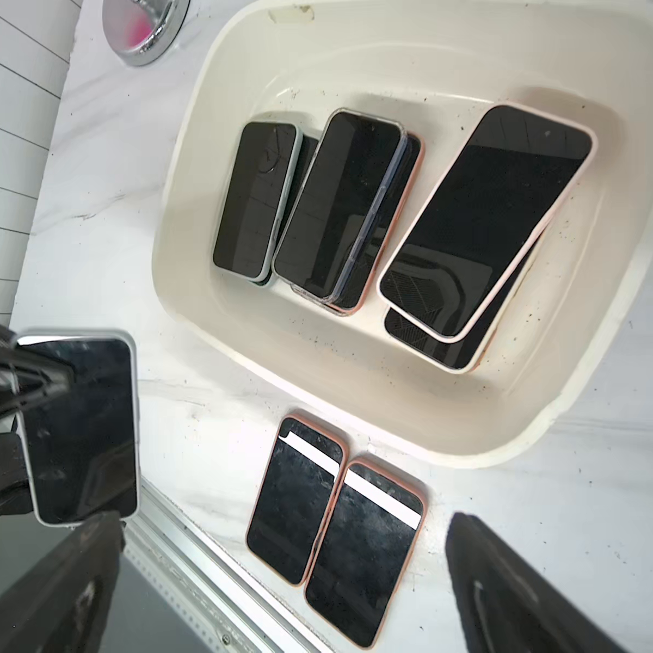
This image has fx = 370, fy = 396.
Prompt: Edge to edge, how wide is the phone at pixel [484, 219], in metres?
Response: approximately 0.075 m

